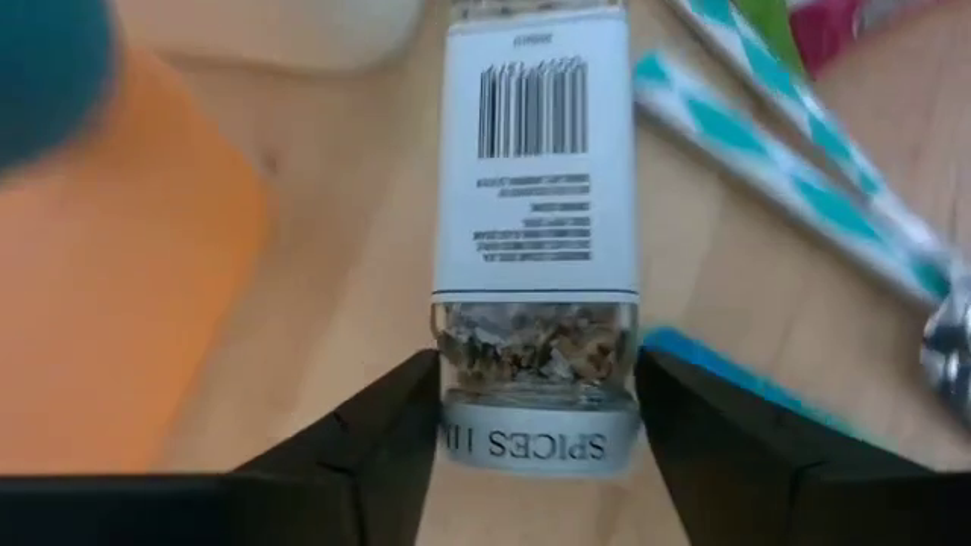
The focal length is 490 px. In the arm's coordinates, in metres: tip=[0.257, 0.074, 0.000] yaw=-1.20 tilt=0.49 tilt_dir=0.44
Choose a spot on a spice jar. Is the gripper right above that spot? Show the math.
Spice jar: at (534, 228)
Spot straight below the gripper: (534, 363)
Gap right in the picture ~ -0.001 m
Gap up in the picture ~ 0.026 m
Picture right, in the arm's axes = (cos(yaw), sin(yaw)) = (cos(-1.20), sin(-1.20)) = (0.362, -0.932)
Picture up, in the arm's axes = (-sin(yaw), cos(yaw)) = (0.932, 0.362)
Move = gap right * picture right + gap up * picture up = -0.001 * (0.362, -0.932) + 0.026 * (0.932, 0.362) = (0.024, 0.010) m
Target = tip + move = (0.257, 0.074) + (0.024, 0.010) = (0.281, 0.084) m
Distance to move = sqrt(0.024**2 + 0.010**2) = 0.026 m
Lined up (within 0.02 m)? 0.026 >= 0.02, so no
